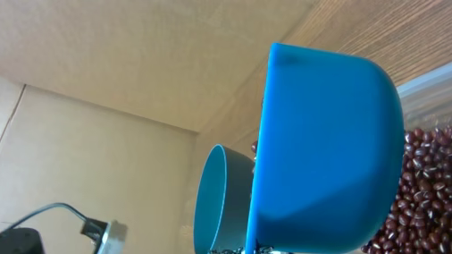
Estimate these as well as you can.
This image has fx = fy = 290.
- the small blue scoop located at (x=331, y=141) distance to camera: 0.093 metres
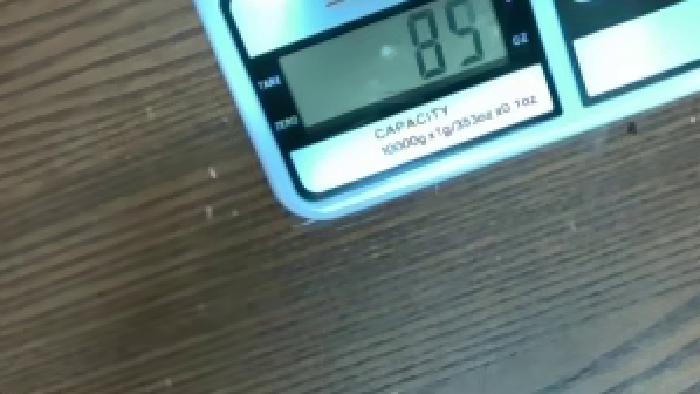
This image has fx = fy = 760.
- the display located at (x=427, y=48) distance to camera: 0.181 metres
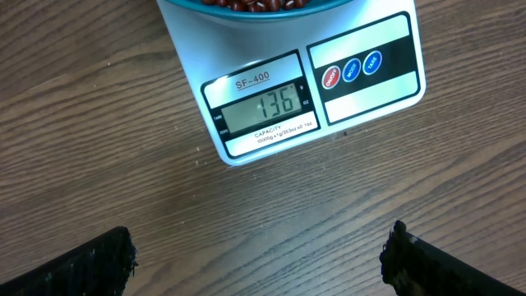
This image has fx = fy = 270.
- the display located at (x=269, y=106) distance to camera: 0.181 metres
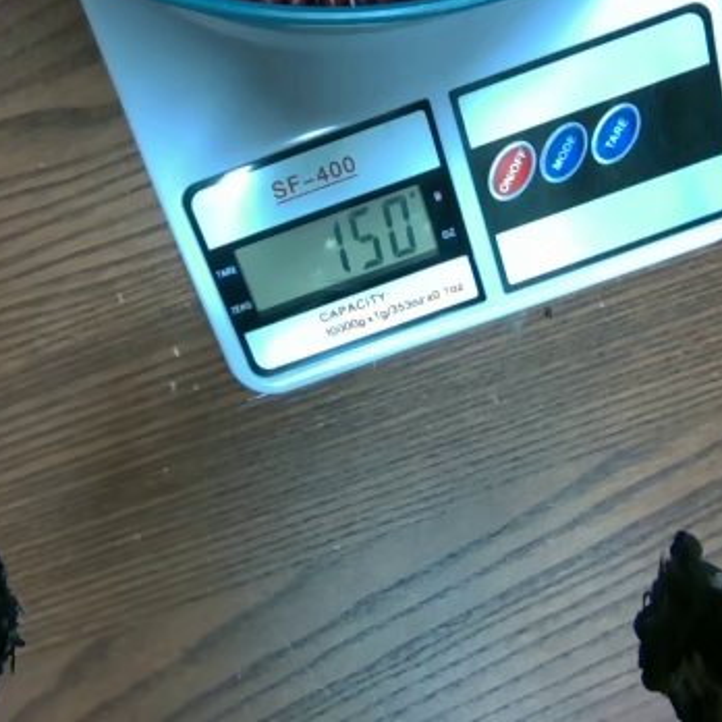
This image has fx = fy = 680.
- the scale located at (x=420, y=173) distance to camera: 0.177 metres
